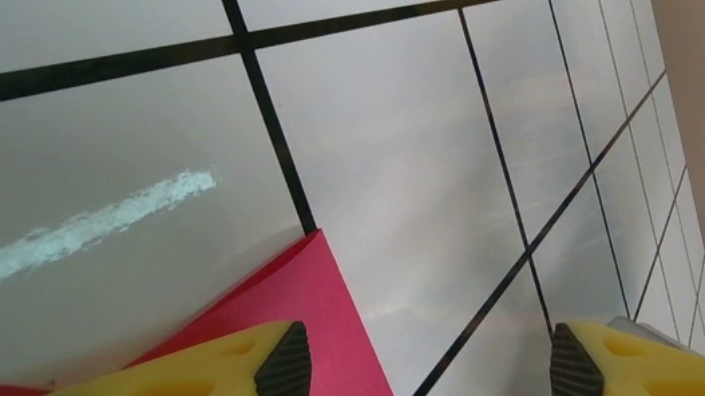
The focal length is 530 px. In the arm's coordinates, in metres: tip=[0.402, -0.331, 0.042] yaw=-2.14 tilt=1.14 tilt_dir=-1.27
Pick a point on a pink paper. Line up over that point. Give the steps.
Pink paper: at (300, 286)
Where the gripper would land: (298, 341)
Gap right in the picture ~ -0.001 m
Gap up in the picture ~ 0.011 m
Picture right, in the arm's axes = (cos(yaw), sin(yaw)) = (cos(-2.14), sin(-2.14)) = (-0.539, -0.842)
Picture up, in the arm's axes = (-sin(yaw), cos(yaw)) = (0.842, -0.539)
Move = gap right * picture right + gap up * picture up = -0.001 * (-0.539, -0.842) + 0.011 * (0.842, -0.539) = (0.010, -0.005) m
Goal = tip + move = (0.402, -0.331) + (0.010, -0.005) = (0.412, -0.336) m
Length of the move = sqrt(0.010**2 + (-0.005)**2) = 0.011 m
Lined up to begin with (within 0.02 m)? 0.011 < 0.02, so yes
